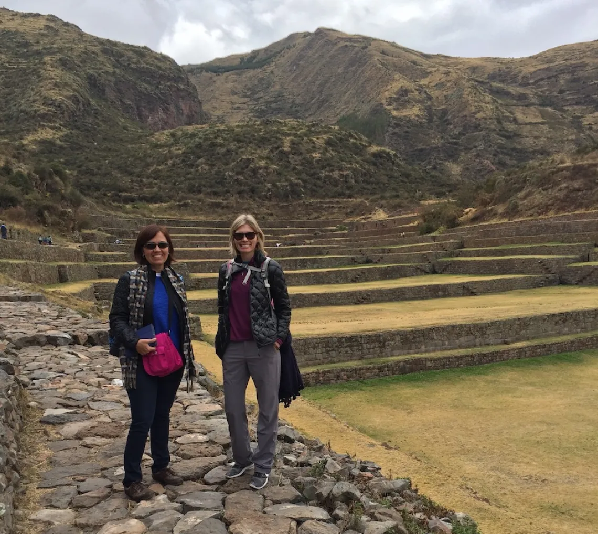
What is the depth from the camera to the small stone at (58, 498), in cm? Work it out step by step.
Edges: (39, 499), (77, 495)
True size across the line of sight ≈ 25.0 cm
Size in pixels = √((77 − 39)² + (499 − 495)²) = 38 px
Focal length ≈ 480 px
Distance from the camera = focal length × true size / size in pixels = 480 × 25.0 / 38 = 315.8 cm
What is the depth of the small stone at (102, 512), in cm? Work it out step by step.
Edges: (75, 522), (128, 503)
True size across the line of sight ≈ 35.3 cm
Size in pixels = √((128 − 75)² + (522 − 503)²) = 56 px
Distance from the camera = focal length × true size / size in pixels = 480 × 35.3 / 56 = 302.6 cm
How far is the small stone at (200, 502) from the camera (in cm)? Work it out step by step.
Edges: (175, 499), (225, 497)
True size across the line of sight ≈ 33.6 cm
Size in pixels = √((225 − 175)² + (499 − 497)²) = 50 px
Distance from the camera = focal length × true size / size in pixels = 480 × 33.6 / 50 = 322.6 cm
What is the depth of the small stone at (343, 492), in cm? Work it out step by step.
Edges: (330, 494), (361, 495)
True size across the line of sight ≈ 22.0 cm
Size in pixels = √((361 − 330)² + (495 − 494)²) = 31 px
Distance from the camera = focal length × true size / size in pixels = 480 × 22.0 / 31 = 340.6 cm
